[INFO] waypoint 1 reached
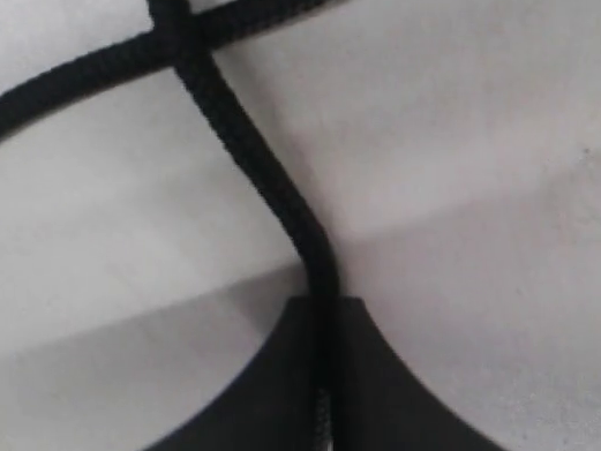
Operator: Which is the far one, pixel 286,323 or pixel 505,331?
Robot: pixel 505,331
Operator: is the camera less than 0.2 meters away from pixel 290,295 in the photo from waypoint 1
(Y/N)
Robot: Y
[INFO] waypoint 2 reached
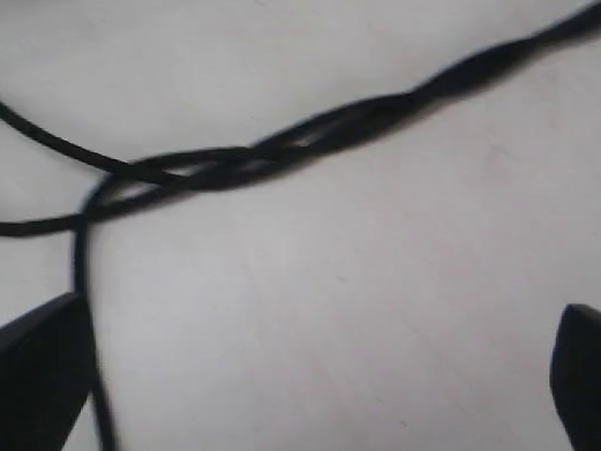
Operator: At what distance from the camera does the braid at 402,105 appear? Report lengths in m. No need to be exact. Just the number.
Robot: 0.30
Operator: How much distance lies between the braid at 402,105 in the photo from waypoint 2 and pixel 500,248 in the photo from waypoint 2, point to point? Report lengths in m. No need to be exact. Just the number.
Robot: 0.09
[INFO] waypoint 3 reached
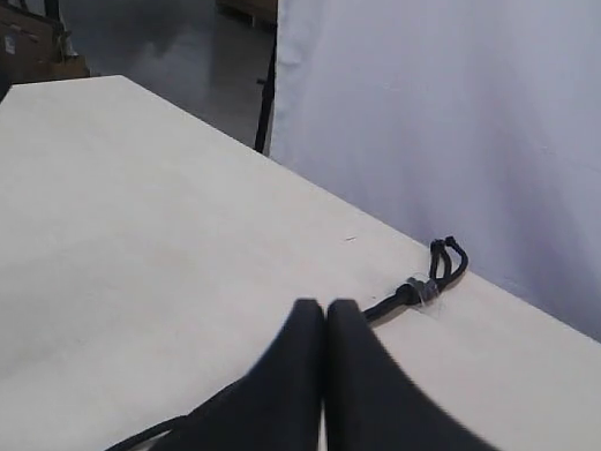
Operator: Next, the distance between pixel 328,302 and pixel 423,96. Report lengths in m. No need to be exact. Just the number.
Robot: 0.56
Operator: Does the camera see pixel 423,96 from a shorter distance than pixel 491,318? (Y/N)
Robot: N
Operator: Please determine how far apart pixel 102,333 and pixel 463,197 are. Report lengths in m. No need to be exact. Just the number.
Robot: 0.70
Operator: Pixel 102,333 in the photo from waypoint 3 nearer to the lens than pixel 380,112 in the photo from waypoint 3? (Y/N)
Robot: Y
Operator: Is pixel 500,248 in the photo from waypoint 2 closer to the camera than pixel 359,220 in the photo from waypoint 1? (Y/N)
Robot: N
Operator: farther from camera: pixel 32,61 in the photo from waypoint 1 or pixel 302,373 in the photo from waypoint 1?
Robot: pixel 32,61 in the photo from waypoint 1
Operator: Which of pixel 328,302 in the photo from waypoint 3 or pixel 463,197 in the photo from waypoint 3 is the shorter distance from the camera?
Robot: pixel 328,302 in the photo from waypoint 3
